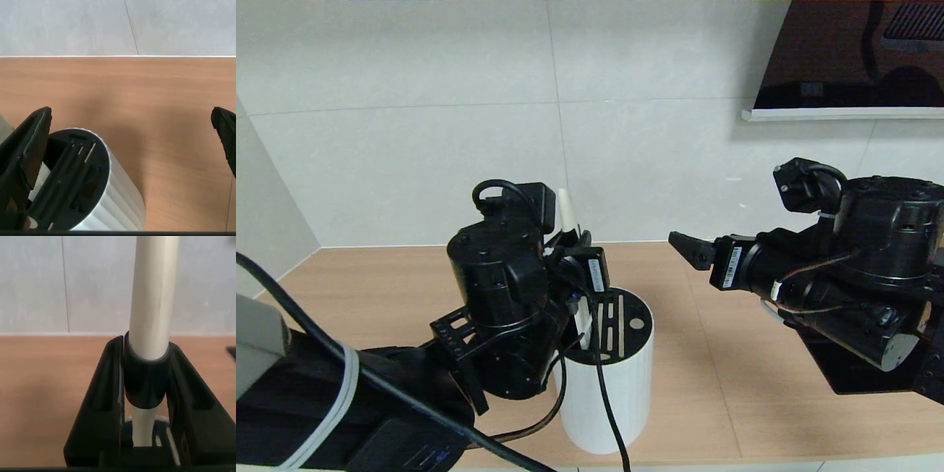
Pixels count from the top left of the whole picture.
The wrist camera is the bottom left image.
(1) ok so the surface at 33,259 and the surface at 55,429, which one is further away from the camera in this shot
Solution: the surface at 33,259
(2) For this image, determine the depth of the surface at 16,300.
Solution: 614 mm
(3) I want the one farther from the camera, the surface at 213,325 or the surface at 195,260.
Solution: the surface at 213,325
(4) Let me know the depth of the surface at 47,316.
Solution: 661 mm
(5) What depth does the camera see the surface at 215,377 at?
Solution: 607 mm
